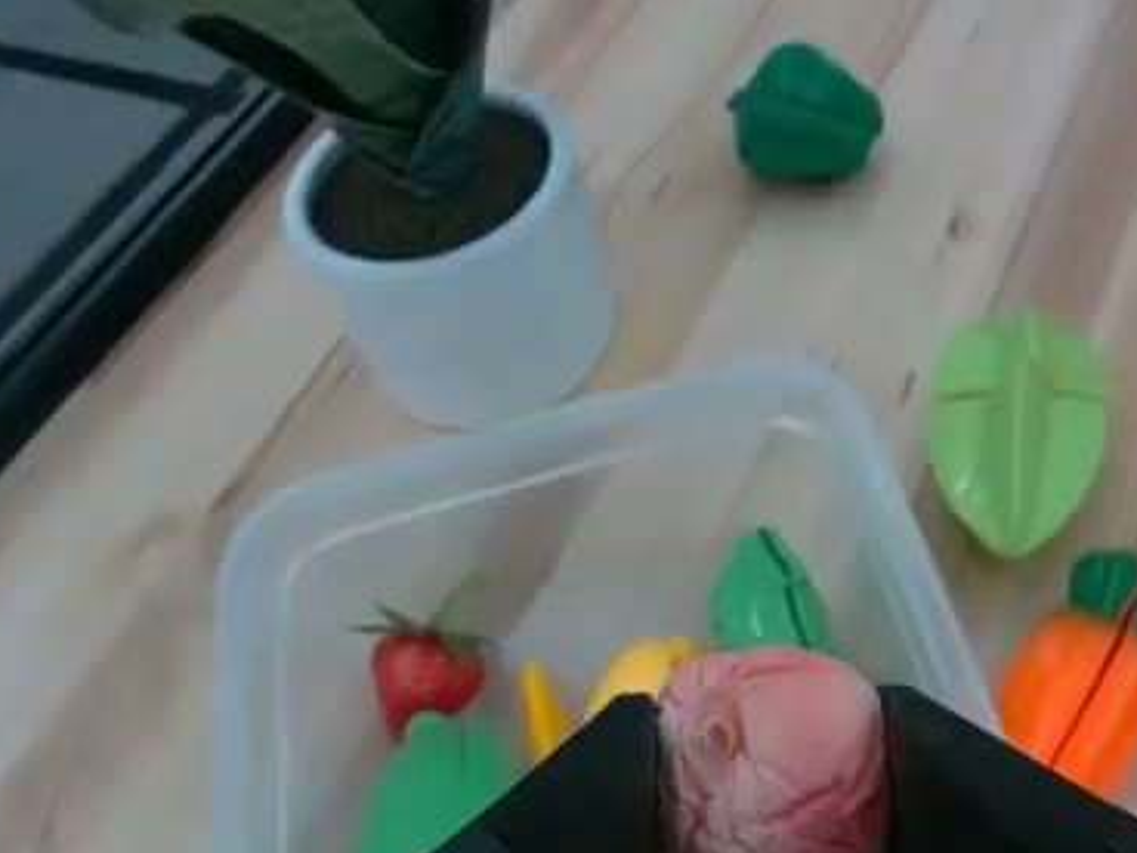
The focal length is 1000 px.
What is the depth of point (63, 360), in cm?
39.0
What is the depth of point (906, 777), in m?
0.092
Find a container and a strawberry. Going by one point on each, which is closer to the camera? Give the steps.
Container: at (483, 319), depth ≈ 31.2 cm
Strawberry: at (427, 669), depth ≈ 27.1 cm
Comparison: 27.1 < 31.2
Closer to the camera: strawberry
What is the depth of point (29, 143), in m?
1.795
